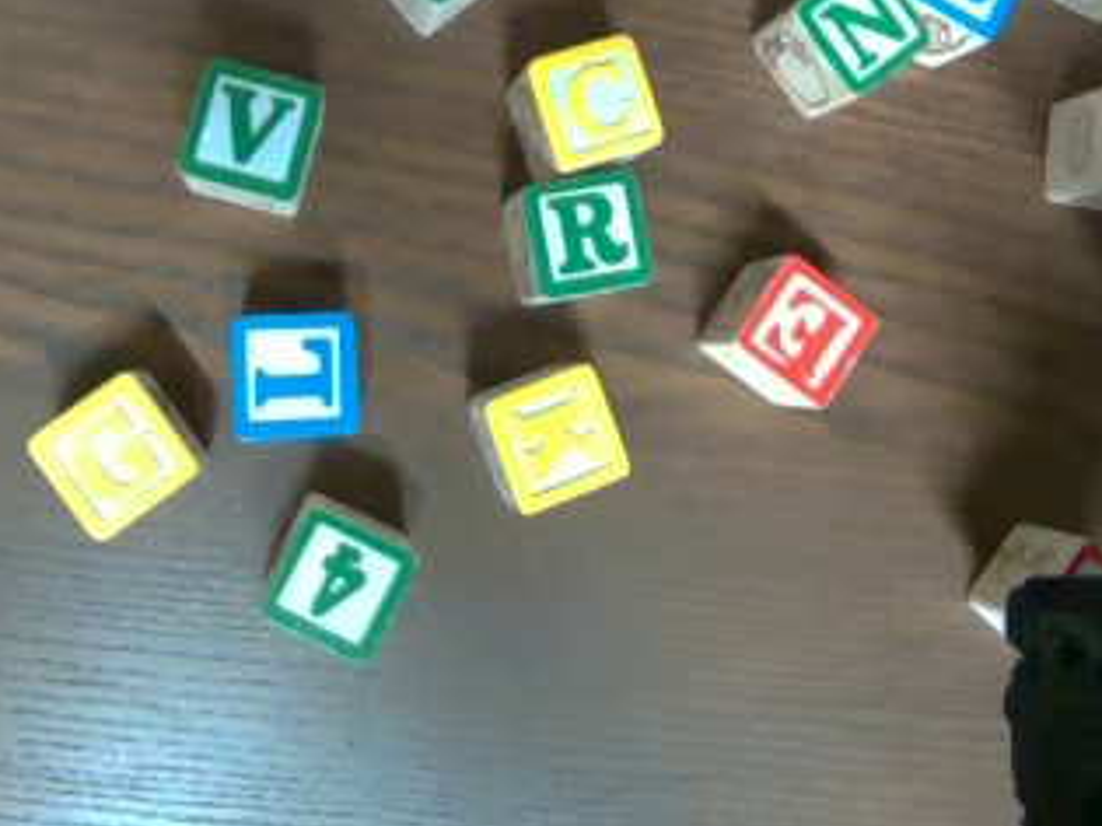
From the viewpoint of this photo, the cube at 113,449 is 271 mm away.
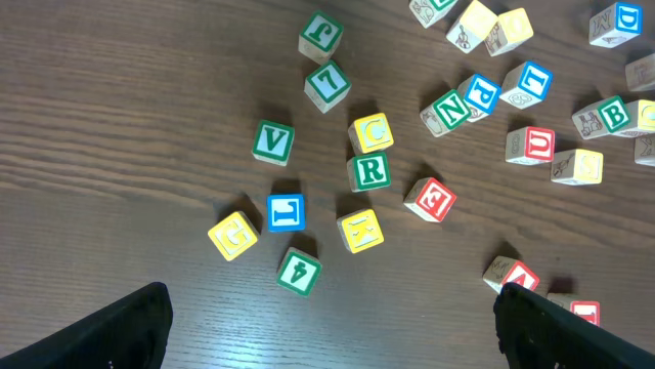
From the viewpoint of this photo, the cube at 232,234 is 271 mm away.
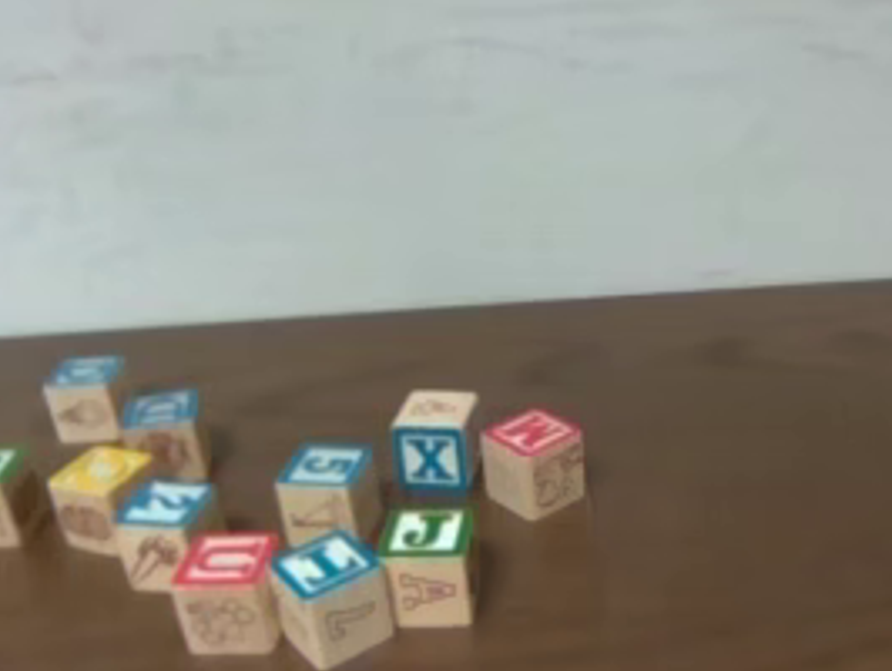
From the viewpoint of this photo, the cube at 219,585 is 359 mm away.
